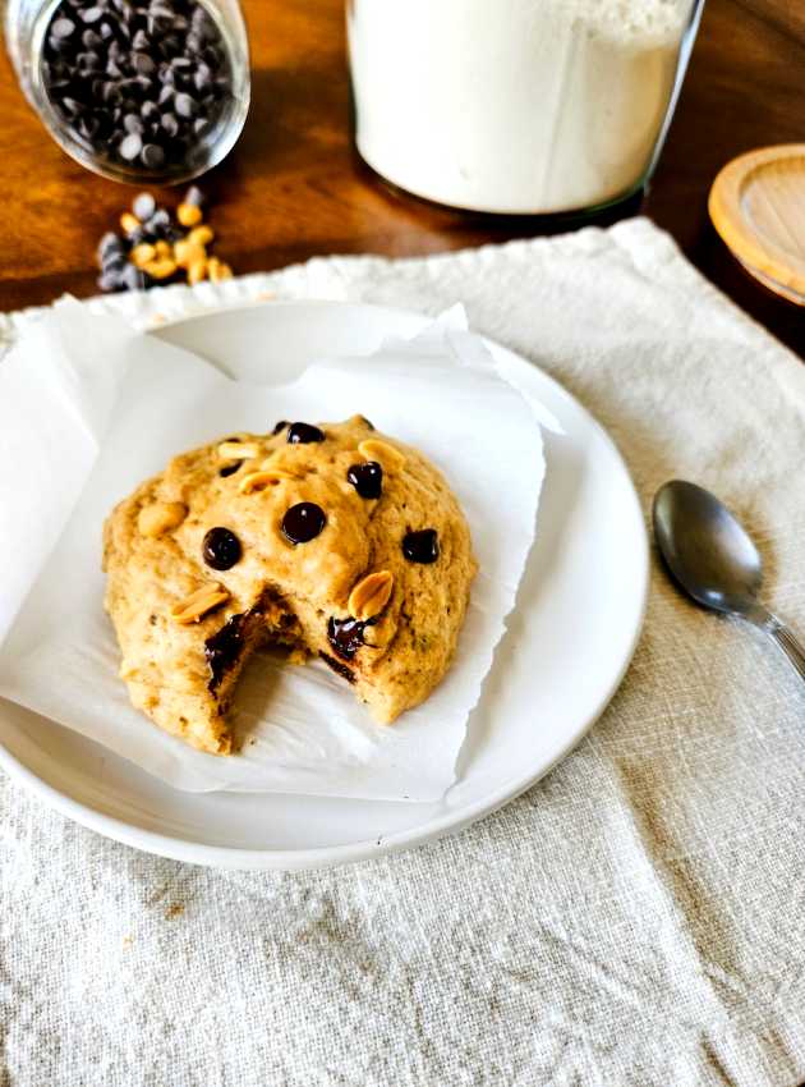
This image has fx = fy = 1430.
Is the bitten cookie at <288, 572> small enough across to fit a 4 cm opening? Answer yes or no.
no
